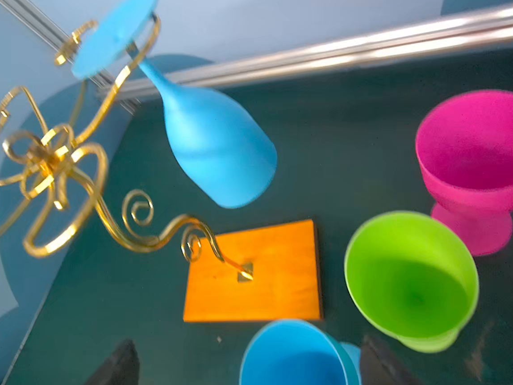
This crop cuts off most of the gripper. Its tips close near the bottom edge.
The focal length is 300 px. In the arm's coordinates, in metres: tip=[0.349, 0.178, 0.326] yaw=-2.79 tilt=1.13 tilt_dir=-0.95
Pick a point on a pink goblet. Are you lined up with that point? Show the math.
Pink goblet: pixel (488, 137)
Going straight down, the gripper lands at: (382, 382)
Gap right in the image ≈ 0.146 m
Gap up in the image ≈ 0.165 m
Image right, in the arm's axes = (cos(yaw), sin(yaw)) = (cos(-2.79), sin(-2.79)) = (-0.939, -0.344)
Image up, in the arm's axes = (-sin(yaw), cos(yaw)) = (0.344, -0.939)
Move = gap right * image right + gap up * image up = 0.146 * (-0.939, -0.344) + 0.165 * (0.344, -0.939) = (-0.080, -0.205) m
Goal = tip + move = (0.349, 0.178) + (-0.080, -0.205) = (0.269, -0.027) m
Length of the move = sqrt((-0.080)^2 + (-0.205)^2) = 0.220 m
Lined up (within 0.02 m)? 0.220 >= 0.02, so no
